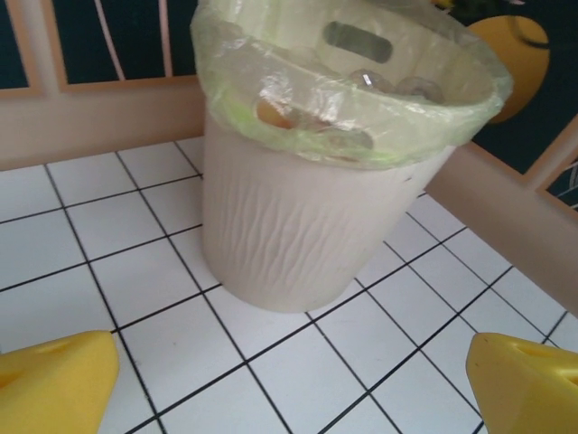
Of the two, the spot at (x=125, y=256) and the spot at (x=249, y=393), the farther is the spot at (x=125, y=256).
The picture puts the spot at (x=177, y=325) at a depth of 16 in.
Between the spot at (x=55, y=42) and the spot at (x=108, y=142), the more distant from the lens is the spot at (x=108, y=142).
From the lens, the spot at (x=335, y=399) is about 15 in away.
